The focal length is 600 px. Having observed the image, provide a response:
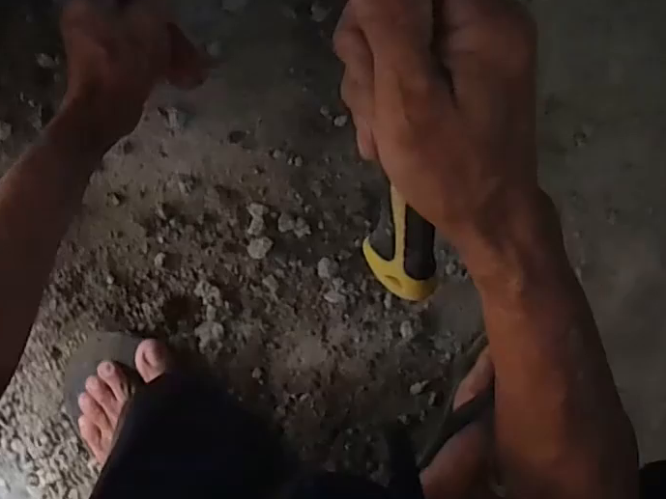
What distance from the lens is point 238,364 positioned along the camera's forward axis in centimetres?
55.7

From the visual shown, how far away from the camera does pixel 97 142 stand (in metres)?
0.34

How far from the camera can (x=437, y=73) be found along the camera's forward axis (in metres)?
0.18

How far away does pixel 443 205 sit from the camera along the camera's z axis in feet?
0.69

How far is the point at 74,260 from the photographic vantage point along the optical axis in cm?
49.8

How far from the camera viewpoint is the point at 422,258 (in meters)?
0.31

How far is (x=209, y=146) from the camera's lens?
0.52 m

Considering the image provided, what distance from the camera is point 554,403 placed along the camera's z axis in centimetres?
25.6
